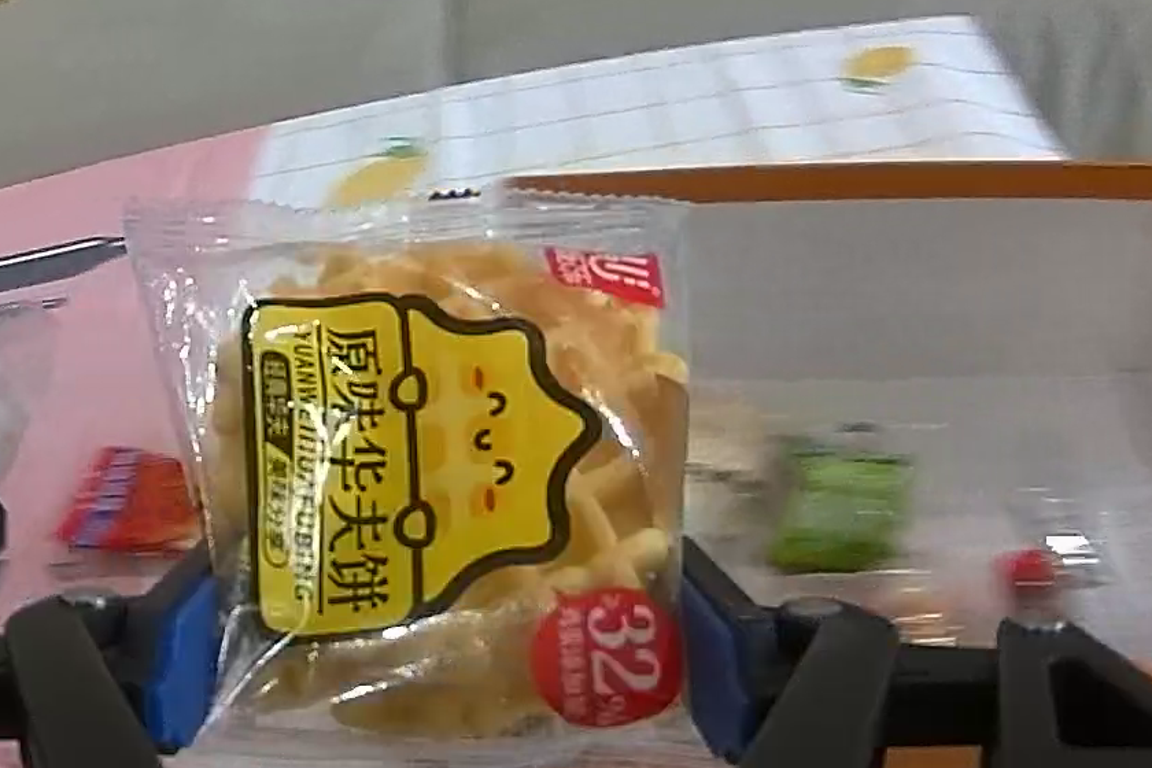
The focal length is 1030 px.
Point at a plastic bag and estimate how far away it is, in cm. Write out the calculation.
Position in the image: (428, 405)
Endpoints: (199, 493), (680, 475)
Size in pixels = √((680 - 199)² + (493 - 475)²) = 481 px
Actual size ≈ 6.3 cm
Depth = focal length × actual size / size in pixels = 1030 × 6.3 / 481 = 13.5 cm
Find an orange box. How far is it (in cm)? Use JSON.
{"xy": [1137, 299], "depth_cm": 35.9}
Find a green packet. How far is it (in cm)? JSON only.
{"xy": [848, 504], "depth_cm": 34.3}
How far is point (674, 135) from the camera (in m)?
0.608
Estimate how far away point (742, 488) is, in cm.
37.0
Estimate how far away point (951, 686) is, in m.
0.079
